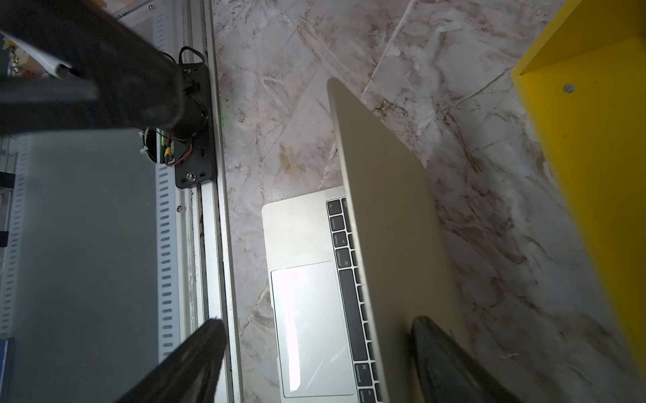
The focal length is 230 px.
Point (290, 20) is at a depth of 0.366 m.
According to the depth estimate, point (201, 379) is 0.080 m from the camera.
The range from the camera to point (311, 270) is 0.288 m.
